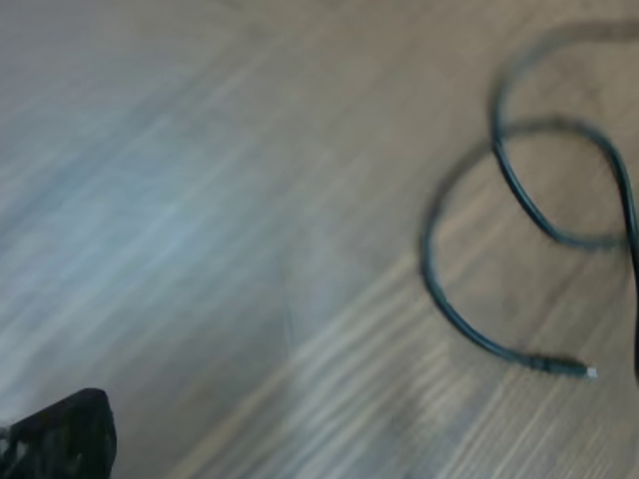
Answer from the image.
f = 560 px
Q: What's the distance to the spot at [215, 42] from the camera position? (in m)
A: It's about 0.256 m away.
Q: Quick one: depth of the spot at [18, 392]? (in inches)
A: Approximately 8.6 in.
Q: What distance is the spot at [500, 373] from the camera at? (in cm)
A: Around 26.0 cm.
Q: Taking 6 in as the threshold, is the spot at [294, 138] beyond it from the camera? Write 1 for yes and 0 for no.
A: 1
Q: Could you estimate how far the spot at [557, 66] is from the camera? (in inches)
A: Close to 11.6 in.
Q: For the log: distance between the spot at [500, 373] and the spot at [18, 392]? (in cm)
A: Best guess: 20.0 cm.
